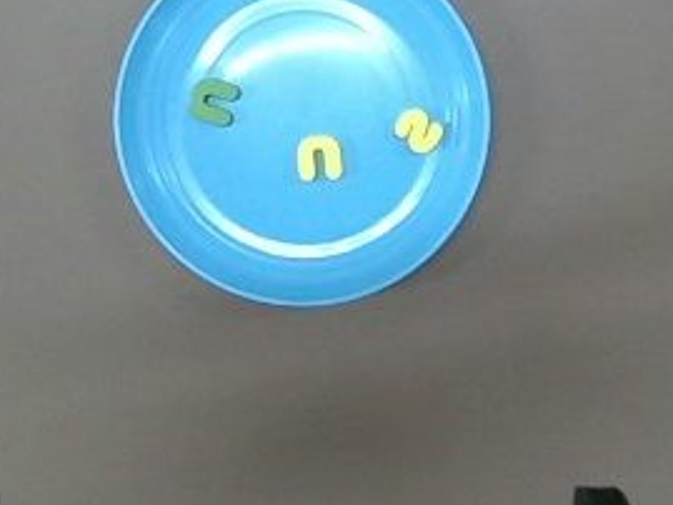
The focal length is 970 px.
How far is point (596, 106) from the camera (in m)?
0.530
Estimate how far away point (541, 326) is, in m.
0.538
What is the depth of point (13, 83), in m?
0.535
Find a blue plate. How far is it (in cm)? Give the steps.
Position in the image: (301, 96)
Edges: (116, 118), (489, 118)
Span in the image = 489 − 116 = 373 px
Physical span ≈ 19.7 cm
Depth = focal length × physical span ÷ span in the image = 970 × 19.7 ÷ 373 = 51.2 cm
